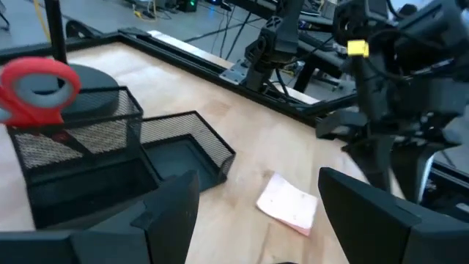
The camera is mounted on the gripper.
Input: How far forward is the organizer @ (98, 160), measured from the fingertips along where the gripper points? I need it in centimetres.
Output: Roughly 12.7 cm.
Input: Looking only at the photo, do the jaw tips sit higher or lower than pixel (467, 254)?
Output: Higher.
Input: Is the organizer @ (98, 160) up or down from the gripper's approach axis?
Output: Down.
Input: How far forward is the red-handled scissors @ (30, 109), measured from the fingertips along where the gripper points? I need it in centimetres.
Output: Roughly 7.3 cm.
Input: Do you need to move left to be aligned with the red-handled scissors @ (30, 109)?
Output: Yes.
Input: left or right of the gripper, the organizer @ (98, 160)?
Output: Left.
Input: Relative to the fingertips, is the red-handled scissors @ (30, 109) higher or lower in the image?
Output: Higher.
